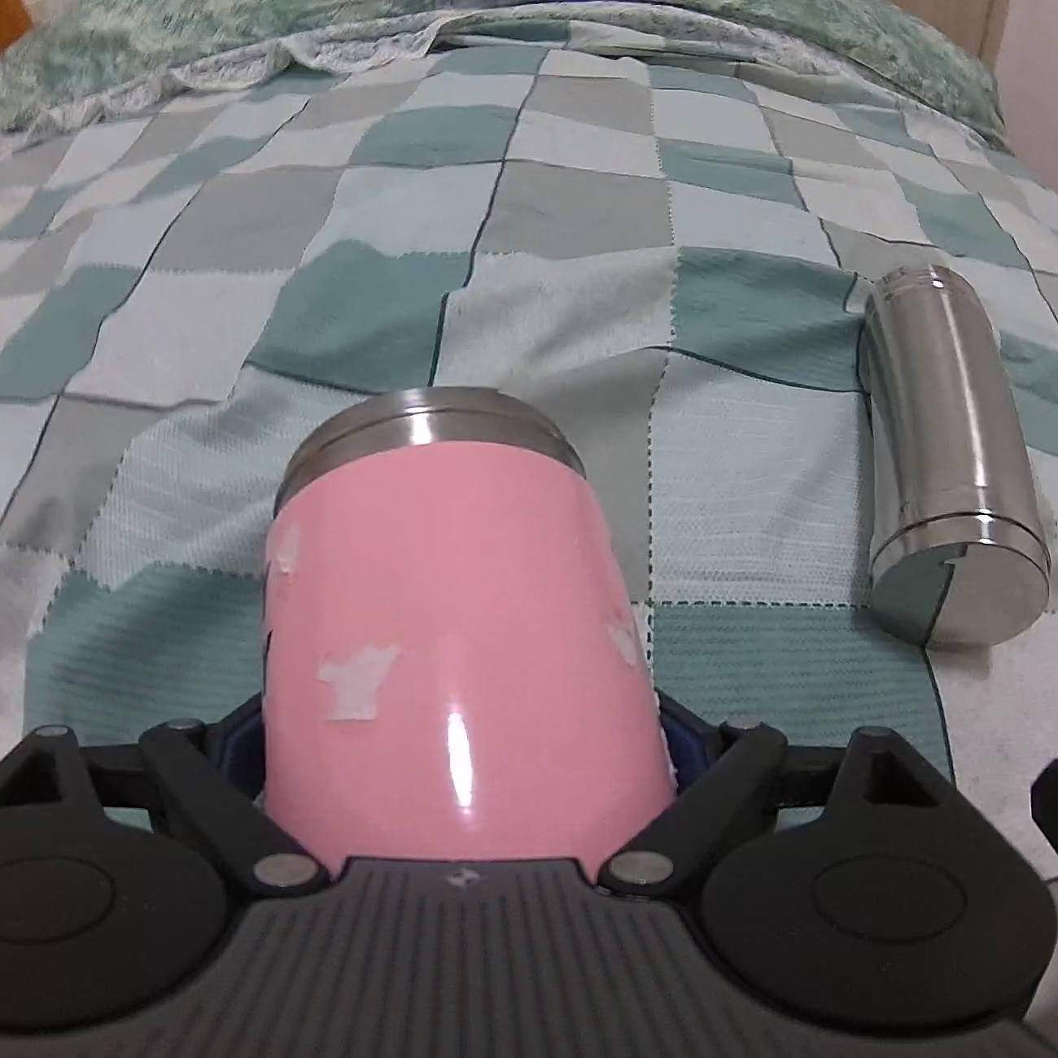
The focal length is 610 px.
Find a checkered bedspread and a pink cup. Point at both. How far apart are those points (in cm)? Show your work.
Checkered bedspread: at (72, 383), depth ≈ 24.6 cm
Pink cup: at (461, 696), depth ≈ 8.7 cm
Offset in the image plane ≈ 21.7 cm
Depth offset = 24.6 - 8.7 = 15.9 cm
Distance = √(offset in the image plane² + depth offset²) = √(21.7² + 15.9²) = 26.9 cm
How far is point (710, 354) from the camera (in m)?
0.22
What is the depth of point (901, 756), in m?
0.07
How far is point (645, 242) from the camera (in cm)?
27.1
